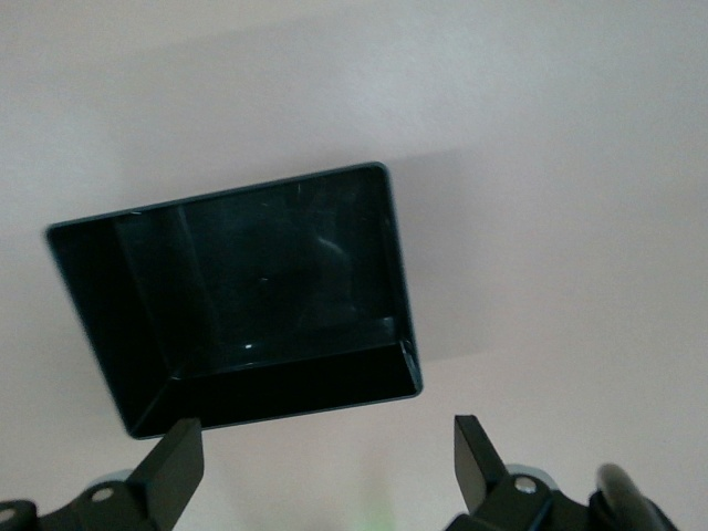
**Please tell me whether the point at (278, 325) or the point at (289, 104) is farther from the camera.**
point at (278, 325)

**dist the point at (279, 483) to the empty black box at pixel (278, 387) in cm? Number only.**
19.7

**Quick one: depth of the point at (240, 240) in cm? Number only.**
48.8

